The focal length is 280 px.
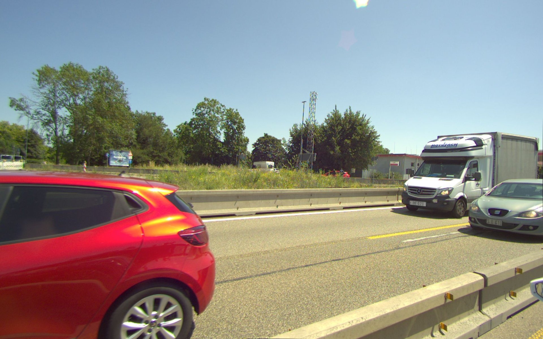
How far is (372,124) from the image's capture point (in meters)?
34.5

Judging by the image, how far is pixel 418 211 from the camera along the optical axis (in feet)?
34.4

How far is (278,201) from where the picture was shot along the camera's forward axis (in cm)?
986

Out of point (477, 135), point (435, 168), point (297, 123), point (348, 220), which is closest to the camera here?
point (348, 220)

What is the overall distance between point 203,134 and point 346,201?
47697mm

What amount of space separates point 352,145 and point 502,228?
90.8ft

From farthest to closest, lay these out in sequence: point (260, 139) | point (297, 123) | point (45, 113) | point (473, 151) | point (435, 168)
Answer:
point (260, 139)
point (45, 113)
point (297, 123)
point (435, 168)
point (473, 151)

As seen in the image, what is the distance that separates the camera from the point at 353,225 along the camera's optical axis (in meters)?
7.62

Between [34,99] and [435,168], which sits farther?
[34,99]

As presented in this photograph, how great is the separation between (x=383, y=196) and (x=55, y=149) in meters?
59.2

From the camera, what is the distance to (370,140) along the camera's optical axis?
3463 centimetres

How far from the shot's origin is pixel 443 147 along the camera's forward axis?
36.9 feet

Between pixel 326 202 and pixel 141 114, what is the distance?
215ft

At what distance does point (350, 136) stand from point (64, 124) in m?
50.9

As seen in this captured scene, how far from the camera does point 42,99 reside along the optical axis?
46406 millimetres

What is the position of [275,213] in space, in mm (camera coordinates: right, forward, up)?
(70, 9164, -1322)

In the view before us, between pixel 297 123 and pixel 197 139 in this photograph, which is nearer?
pixel 297 123

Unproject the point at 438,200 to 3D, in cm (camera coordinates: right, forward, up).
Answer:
(604, 1020, -103)

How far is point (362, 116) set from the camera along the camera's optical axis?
36.6m

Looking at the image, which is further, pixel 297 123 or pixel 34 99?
pixel 34 99

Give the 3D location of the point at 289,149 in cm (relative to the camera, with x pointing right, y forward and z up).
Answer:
(233, 4027, 301)

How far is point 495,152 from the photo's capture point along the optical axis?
1118 centimetres

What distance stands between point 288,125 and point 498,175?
30396 millimetres
